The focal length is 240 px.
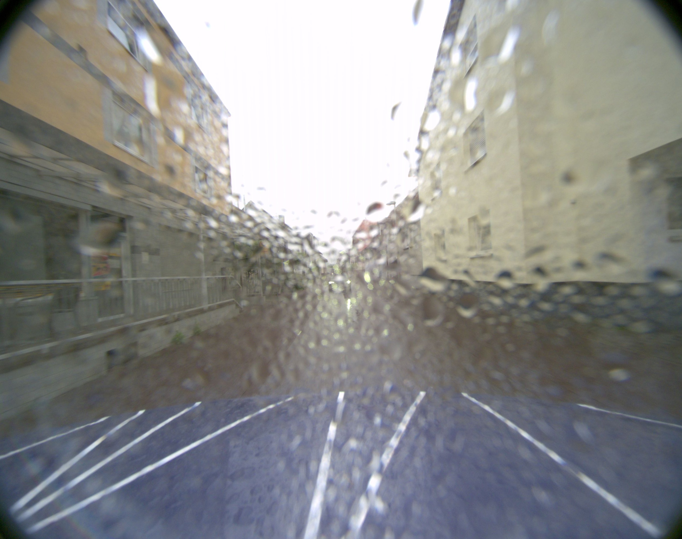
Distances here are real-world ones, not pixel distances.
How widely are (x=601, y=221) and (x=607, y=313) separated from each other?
6.11 feet

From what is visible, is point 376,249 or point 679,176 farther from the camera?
point 376,249

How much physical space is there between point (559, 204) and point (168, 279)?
10.5m

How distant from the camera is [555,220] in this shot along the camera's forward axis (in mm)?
5289

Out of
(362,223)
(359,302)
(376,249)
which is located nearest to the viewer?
(359,302)

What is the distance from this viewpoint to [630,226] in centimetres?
429

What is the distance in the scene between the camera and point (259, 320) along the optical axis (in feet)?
27.7

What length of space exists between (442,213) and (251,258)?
8801mm

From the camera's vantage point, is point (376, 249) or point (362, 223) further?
point (362, 223)

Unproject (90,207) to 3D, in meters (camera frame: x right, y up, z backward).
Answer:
(-5.32, 1.36, -5.06)

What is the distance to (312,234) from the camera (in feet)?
163

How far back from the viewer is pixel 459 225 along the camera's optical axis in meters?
8.30

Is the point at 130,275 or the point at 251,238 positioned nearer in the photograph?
the point at 130,275

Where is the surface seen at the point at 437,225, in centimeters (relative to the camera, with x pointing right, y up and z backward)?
(407, 200, -1023)

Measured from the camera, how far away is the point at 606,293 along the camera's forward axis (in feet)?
16.2

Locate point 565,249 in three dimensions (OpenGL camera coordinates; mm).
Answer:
(4919, 508, -5288)

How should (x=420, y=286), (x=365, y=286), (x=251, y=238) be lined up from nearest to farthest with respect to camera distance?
(x=251, y=238) < (x=420, y=286) < (x=365, y=286)

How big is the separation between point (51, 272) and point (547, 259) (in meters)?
10.5

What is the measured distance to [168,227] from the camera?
291 inches

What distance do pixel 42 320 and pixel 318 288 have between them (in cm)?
1936

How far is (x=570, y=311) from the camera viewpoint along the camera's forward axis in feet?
17.9

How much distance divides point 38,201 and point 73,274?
1.48 meters

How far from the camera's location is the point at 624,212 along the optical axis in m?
4.36
